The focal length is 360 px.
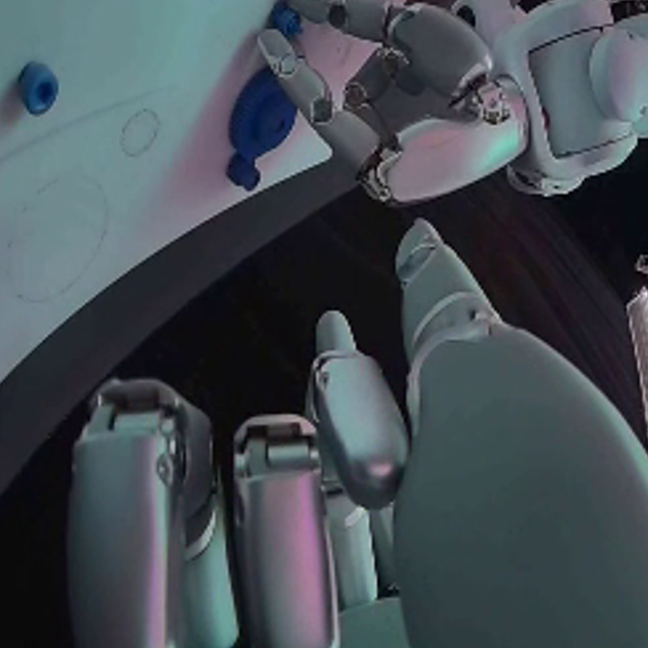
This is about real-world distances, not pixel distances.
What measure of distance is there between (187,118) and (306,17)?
85mm

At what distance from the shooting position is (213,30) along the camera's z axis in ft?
0.589

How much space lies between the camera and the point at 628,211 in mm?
1962

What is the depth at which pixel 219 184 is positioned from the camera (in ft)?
0.934

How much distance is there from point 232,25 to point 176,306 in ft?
0.690

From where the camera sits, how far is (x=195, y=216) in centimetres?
28.4

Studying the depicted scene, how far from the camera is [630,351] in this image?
6.017 feet

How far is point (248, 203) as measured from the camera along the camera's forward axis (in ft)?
1.148

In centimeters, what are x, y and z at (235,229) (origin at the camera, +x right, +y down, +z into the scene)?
(-9.1, -7.5, 36.1)

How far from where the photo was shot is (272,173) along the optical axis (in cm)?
34.6

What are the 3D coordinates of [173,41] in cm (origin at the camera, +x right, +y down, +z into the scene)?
(-8.4, -11.5, 16.5)

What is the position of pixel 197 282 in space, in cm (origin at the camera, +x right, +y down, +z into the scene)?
(-12.8, -3.4, 36.1)

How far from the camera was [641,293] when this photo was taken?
2081mm

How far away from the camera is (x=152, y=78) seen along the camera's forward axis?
0.170 m

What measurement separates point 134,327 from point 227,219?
0.368 feet
